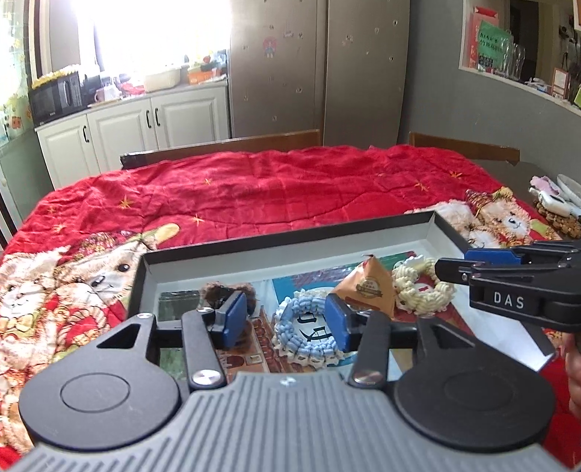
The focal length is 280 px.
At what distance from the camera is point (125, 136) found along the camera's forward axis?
1.374m

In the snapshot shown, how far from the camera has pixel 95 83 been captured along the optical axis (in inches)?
50.00

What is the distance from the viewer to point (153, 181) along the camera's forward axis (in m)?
0.411

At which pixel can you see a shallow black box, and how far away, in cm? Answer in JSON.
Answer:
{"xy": [292, 233], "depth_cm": 25.8}

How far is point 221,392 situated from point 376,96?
1.483 meters

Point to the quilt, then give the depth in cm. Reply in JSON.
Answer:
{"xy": [273, 188], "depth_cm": 38.1}

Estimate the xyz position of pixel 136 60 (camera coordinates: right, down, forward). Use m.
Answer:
(-1.105, -1.248, 1.449)

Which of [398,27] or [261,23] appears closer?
[261,23]

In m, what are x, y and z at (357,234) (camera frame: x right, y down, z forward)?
(0.068, -0.002, 0.275)

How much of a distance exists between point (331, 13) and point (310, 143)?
91.5cm

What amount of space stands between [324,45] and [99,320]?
1321mm

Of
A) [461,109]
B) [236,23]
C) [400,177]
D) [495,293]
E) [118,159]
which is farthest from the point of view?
[118,159]

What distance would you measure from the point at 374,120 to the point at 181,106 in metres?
1.084

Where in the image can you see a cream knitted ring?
(421, 292)

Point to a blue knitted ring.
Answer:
(304,336)

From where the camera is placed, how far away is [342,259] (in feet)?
0.884

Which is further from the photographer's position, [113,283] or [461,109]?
[461,109]

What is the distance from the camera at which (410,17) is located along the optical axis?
105.6cm

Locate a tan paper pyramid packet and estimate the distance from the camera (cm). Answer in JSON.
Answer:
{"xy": [369, 289], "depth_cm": 20.5}

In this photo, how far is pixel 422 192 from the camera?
0.396 metres

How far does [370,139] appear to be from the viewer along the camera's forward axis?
4.529ft

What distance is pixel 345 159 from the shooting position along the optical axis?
47.2 cm
